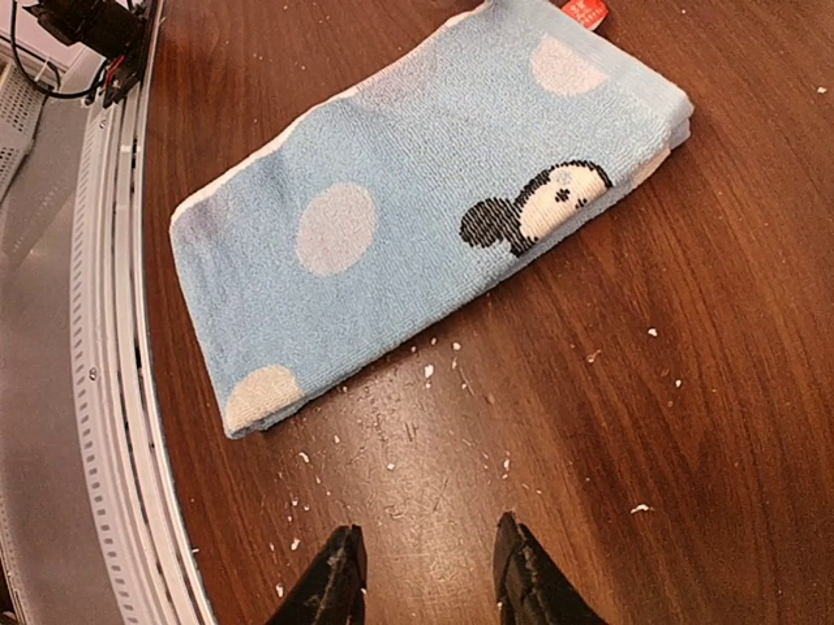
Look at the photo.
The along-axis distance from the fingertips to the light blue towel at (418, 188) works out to 12.5 centimetres.
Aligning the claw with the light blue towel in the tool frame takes 0.4 centimetres to the left and 6.1 centimetres up.
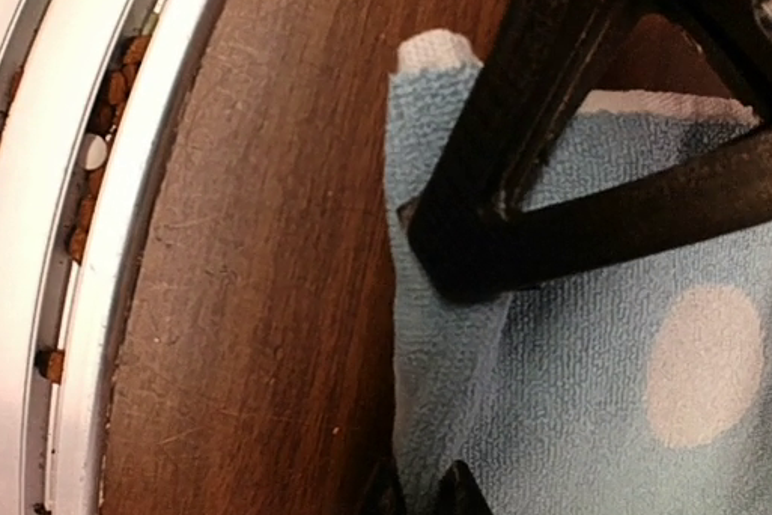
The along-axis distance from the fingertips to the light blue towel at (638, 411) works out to 1.9 centimetres.
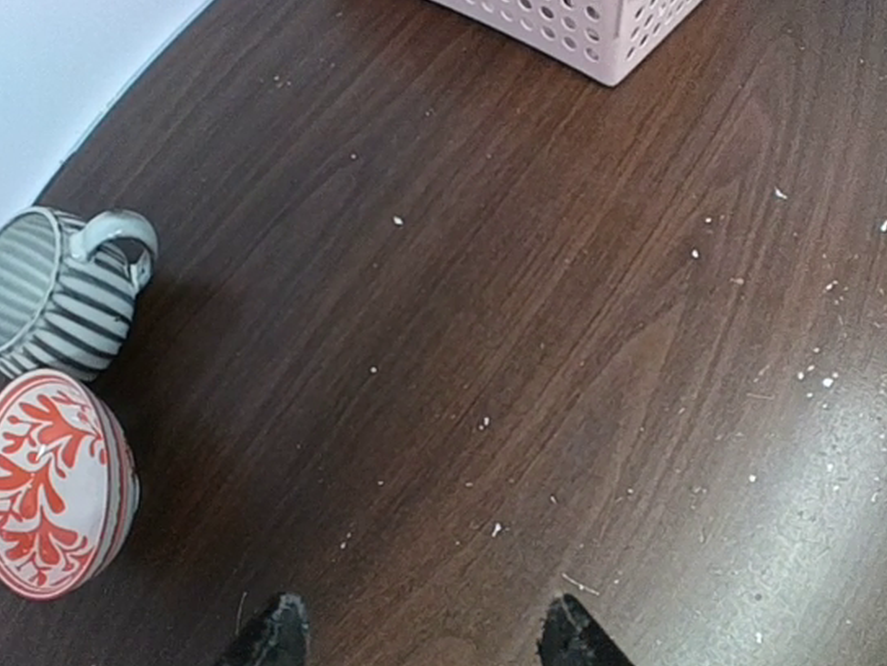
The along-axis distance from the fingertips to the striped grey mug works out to 15.2 centimetres.
